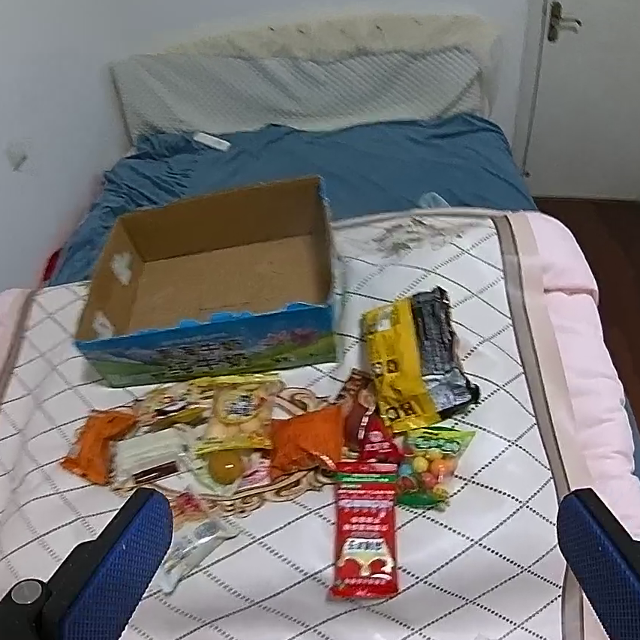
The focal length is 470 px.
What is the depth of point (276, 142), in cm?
158.6
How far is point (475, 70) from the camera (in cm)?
149.5
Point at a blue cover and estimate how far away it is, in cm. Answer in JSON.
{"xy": [374, 169], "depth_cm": 141.0}
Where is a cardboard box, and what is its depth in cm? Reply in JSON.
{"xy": [211, 284], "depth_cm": 69.2}
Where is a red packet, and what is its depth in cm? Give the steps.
Position in the image: (365, 487)
Endpoints: (335, 529), (395, 529)
Span in the image = 395 − 335 = 60 px
Real span ≈ 5.9 cm
Distance = focal length × real span ÷ span in the image = 470 × 5.9 ÷ 60 = 46.2 cm
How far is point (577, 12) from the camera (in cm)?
135.4
